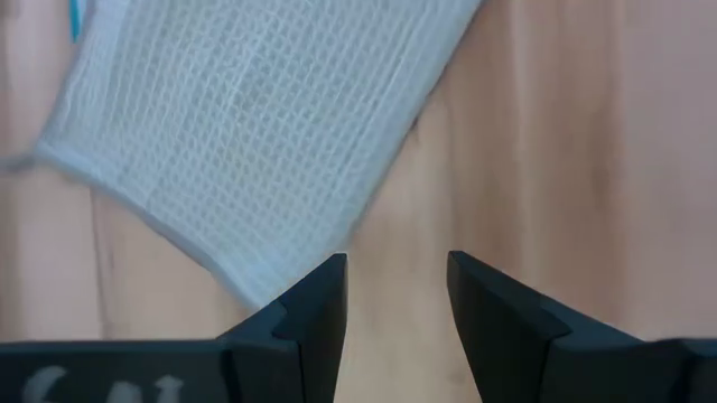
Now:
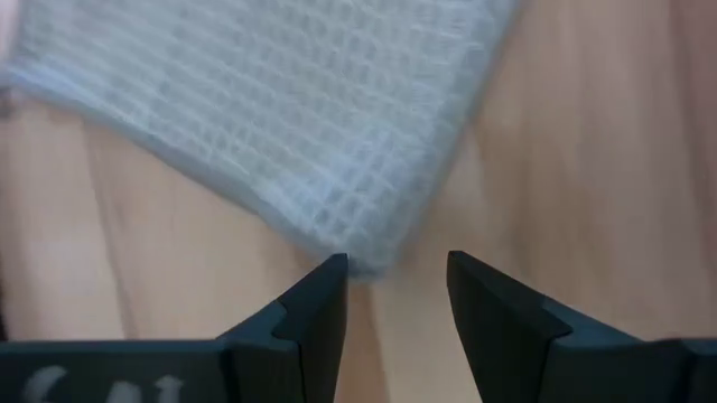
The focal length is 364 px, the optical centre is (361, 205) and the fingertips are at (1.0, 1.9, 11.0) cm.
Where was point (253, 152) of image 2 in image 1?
[218, 235]
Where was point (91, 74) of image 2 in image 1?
[107, 161]
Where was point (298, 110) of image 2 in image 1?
[251, 214]
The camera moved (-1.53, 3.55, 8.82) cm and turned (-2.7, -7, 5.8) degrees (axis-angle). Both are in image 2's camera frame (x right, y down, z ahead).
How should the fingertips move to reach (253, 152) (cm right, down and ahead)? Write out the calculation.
In image 1: (218, 235)
Lens distortion: small
With the camera's turn undone = (218, 235) rotated by (2.7, 7, -5.8) degrees = (270, 228)
Shift in y = 228 - 152 = 76 px
Pixels from centre = 228 - 205 = 23 px
Depth = (focal length * move down - pixels from centre * move ahead) / shift = (364 * 3.55 - 23 * 8.82) / 76 = (1292.2 - 202.86) / 76 = 1089.34 / 76 = 14.3 cm
Right of the camera = (x - centre x) * depth / focal length = (253 - 361) * 14.3 / 364 = -4.2 cm
Down from the camera = (y - centre y) * depth / focal length = (152 - 205) * 14.3 / 364 = -2.1 cm
From the fingertips = (right, down, depth) - fingertips = (-4.2, -2.1, 14.3) - (1.0, 1.9, 11.0) = (-5.2, -4.0, 3.3) cm
Between the fingers? no
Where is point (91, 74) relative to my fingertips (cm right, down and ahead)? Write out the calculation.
In image 1: (107, 161)
Lens distortion: small
With the camera's turn undone = (107, 161) rotated by (2.7, 7, -5.8) degrees = (163, 169)
Shift in y = 169 - 74 = 95 px
Pixels from centre = 169 - 205 = -36 px
Depth = (focal length * move down - pixels from centre * move ahead) / shift = (364 * 3.55 - (-36) * 8.82) / 95 = (1292.2 - (-317.52)) / 95 = 1609.72 / 95 = 16.9 cm
Right of the camera ~ -12.7 cm
Down from the camera ~ -6.2 cm
From the fingertips = (right, down, depth) - fingertips = (-12.7, -6.2, 16.9) - (1.0, 1.9, 11.0) = (-13.7, -8.1, 5.9) cm
Between the fingers? no
